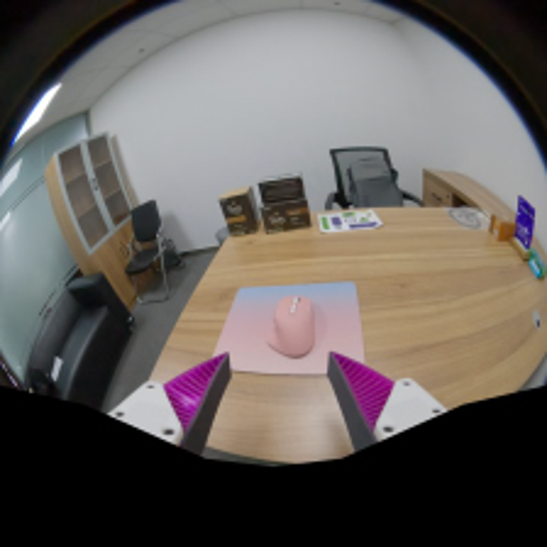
Q1. Would the pink mouse at x=294, y=333 make it through a 1 in-wide passage? Return a boolean.
A1. False

